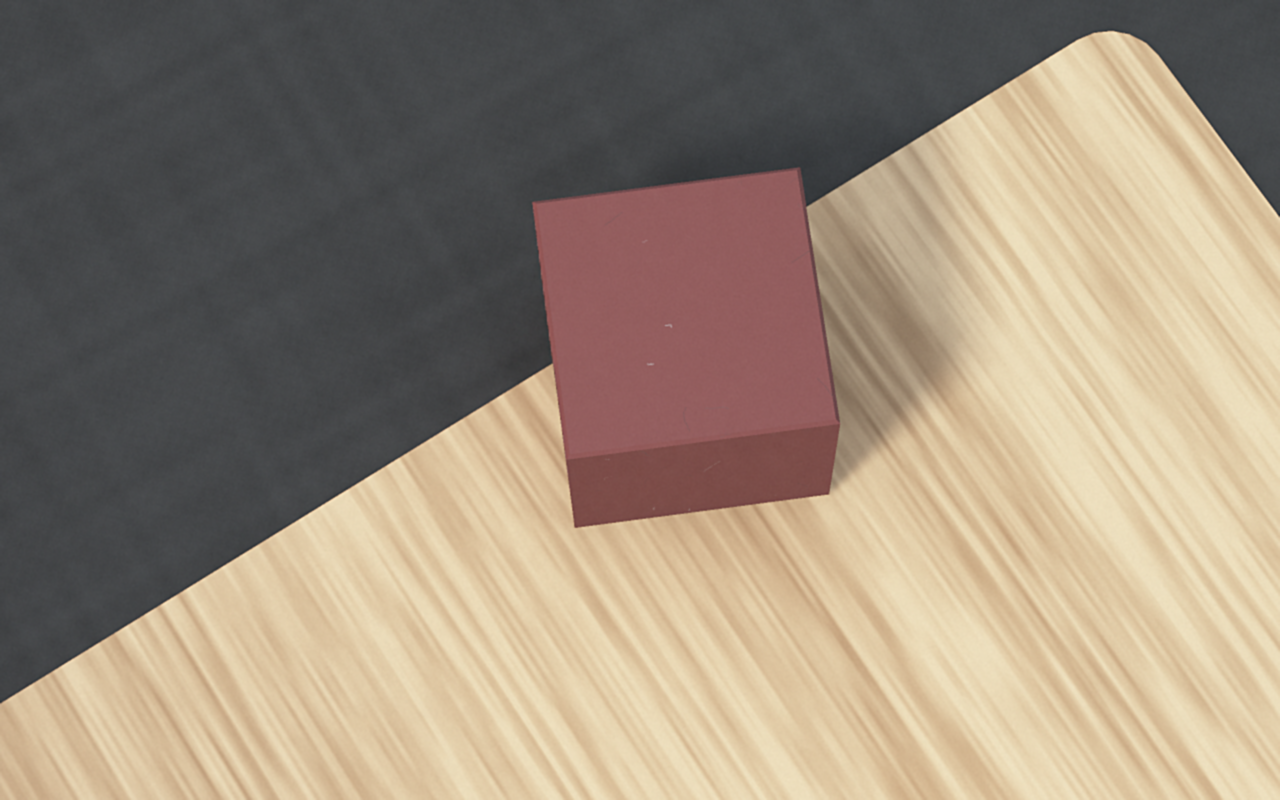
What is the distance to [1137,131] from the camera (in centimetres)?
55.8

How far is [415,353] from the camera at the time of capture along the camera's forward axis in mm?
549

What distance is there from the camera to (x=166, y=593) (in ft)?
1.763

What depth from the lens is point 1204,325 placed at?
548mm

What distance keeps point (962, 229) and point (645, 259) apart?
0.068m

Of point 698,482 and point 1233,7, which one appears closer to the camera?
point 698,482

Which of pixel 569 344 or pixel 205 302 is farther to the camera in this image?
pixel 205 302

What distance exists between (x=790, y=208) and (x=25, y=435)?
5.14 inches

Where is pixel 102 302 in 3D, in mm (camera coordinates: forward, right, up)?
(552, -87, 16)

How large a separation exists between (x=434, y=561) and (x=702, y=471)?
0.049 m

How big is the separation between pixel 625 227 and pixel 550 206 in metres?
0.012

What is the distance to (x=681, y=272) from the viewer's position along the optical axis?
508 millimetres

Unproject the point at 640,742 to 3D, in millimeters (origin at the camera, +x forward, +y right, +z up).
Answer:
(529, 0, -53)

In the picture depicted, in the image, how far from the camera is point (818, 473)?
527mm

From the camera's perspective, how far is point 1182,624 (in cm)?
53.4

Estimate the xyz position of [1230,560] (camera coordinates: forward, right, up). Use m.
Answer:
(0.537, 0.093, -0.025)

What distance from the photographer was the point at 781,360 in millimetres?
504

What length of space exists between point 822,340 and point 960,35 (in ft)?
0.270

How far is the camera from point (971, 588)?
0.536 m
